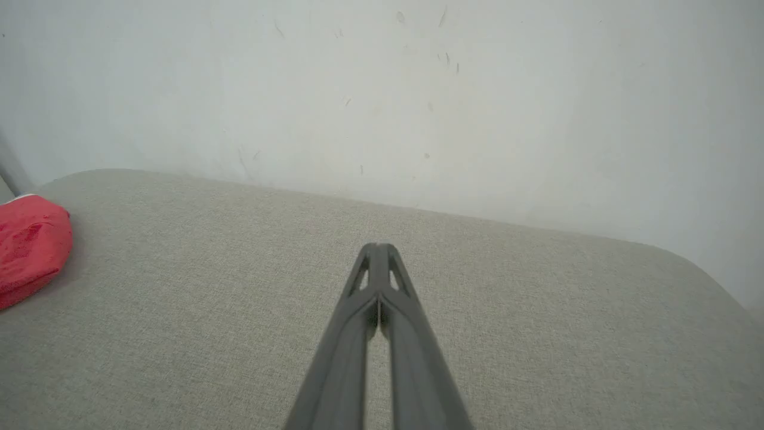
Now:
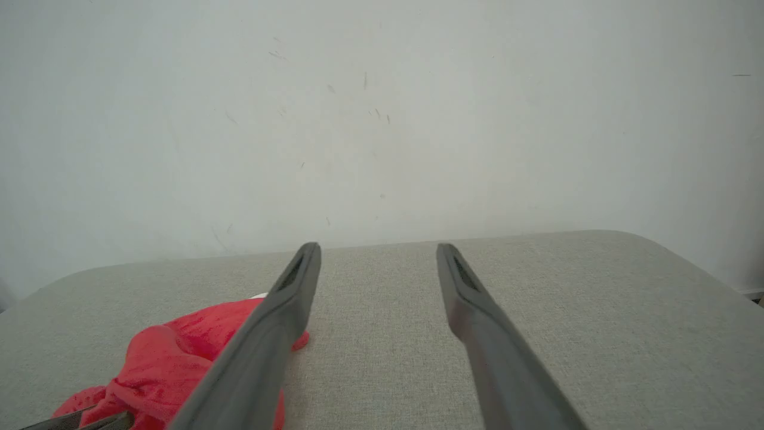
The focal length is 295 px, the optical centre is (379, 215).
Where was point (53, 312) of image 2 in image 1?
[66, 209]
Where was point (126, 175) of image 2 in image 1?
[155, 74]
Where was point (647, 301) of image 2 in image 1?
[701, 343]
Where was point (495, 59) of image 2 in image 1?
[603, 26]
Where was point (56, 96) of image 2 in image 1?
out of view
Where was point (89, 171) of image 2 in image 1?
[116, 61]
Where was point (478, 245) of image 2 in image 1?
[524, 235]
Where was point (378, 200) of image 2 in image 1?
[419, 160]
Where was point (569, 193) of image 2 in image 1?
[627, 199]
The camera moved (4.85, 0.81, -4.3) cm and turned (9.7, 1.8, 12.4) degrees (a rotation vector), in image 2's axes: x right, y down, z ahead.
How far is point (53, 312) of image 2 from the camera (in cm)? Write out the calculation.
Match in image 1: (66, 209)
Lens distortion: too large to triangulate
Depth ≈ 41.0 cm
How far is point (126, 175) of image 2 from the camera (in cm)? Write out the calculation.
Match in image 1: (155, 74)
Lens distortion: too large to triangulate
Depth ≈ 61.7 cm
